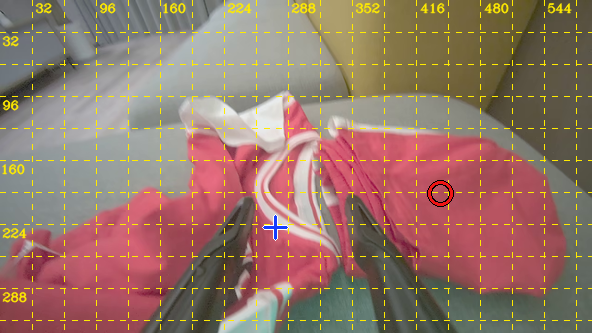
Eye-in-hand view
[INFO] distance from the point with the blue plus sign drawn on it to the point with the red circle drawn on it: 12.7 cm
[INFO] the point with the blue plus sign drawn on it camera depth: 18.3 cm
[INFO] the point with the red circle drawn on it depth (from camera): 16.8 cm
